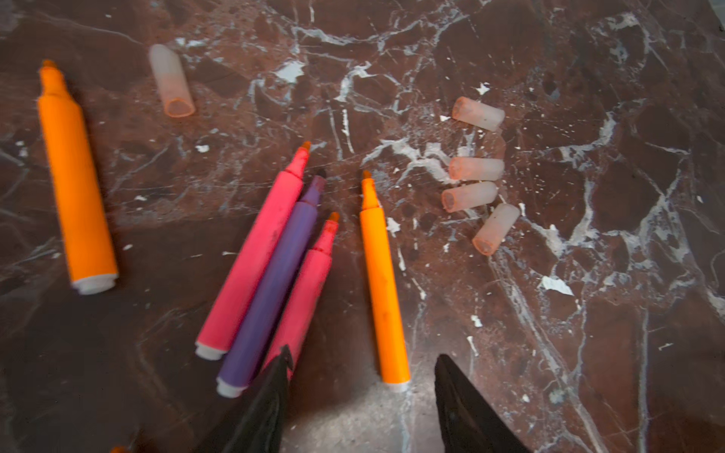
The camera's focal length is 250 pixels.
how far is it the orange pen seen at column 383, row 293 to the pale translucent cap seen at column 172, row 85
6.6 inches
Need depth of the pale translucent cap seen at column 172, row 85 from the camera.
5.8 inches
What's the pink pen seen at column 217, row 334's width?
0.6 inches
